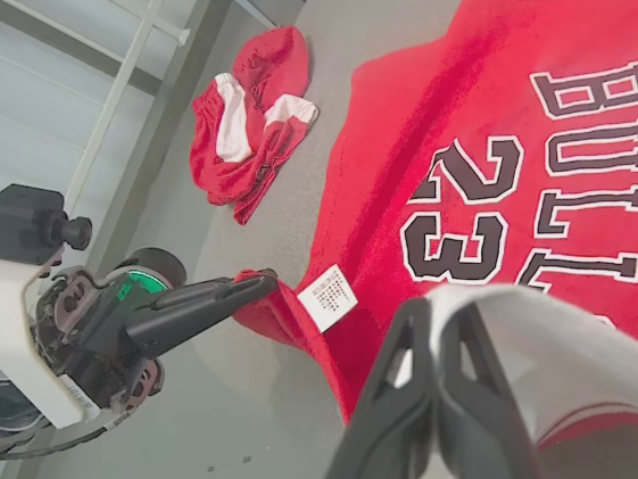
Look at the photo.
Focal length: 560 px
### Report the depth value at the spot at pixel [454, 67]. Tell me briefly.
33.8cm from the camera.

### Report the depth value at the spot at pixel [233, 294]. Tell me briefly.
34.4cm from the camera.

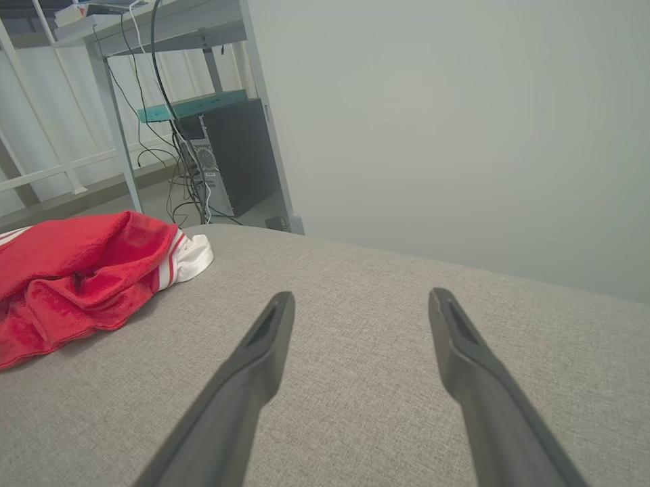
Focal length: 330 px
### Report the depth value at the garment near [59, 277]. Tell me briefly.
32.3cm from the camera.

### Report the depth value at the spot at pixel [149, 260]. Tell me briefly.
35.6cm from the camera.

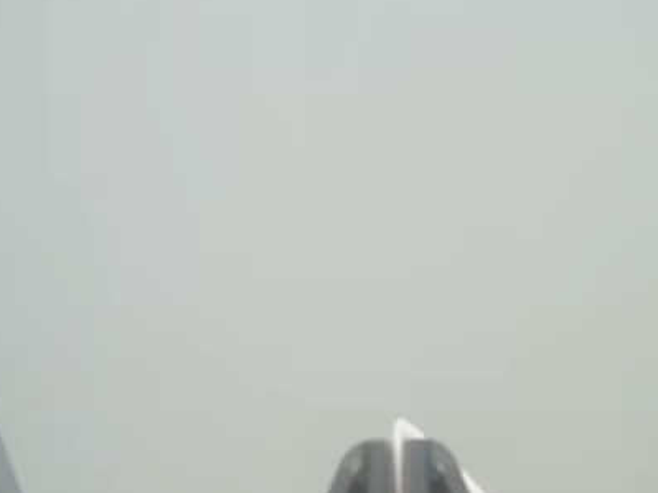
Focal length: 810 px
### Report the depth value at the spot at pixel [169, 457]. Tell me briefly.
56.4cm from the camera.

### Report the depth value at the spot at pixel [65, 213]. Tell me briefly.
53.5cm from the camera.

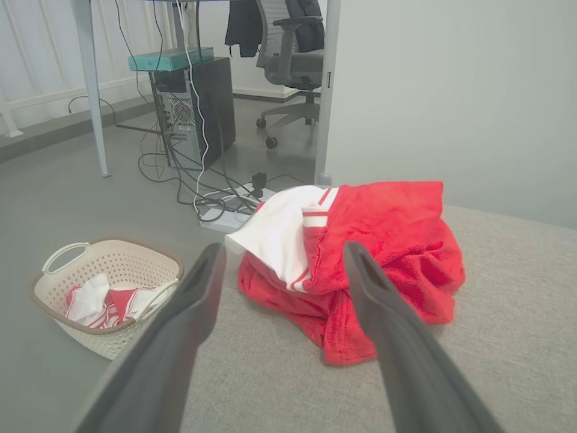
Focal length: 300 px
### Report the depth value at the spot at pixel [316, 300]. Tell me briefly.
24.0cm from the camera.

### Report the depth value at the spot at pixel [257, 95]. Tell me briefly.
265.3cm from the camera.

